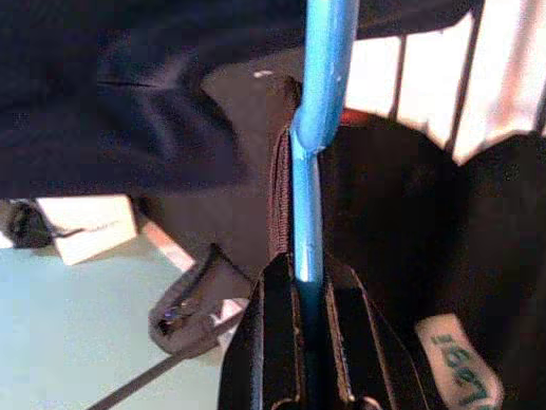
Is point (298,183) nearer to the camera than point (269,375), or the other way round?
Point (269,375).

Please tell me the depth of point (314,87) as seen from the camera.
0.074m.

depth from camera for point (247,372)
0.069m.

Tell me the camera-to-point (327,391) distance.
0.072m.

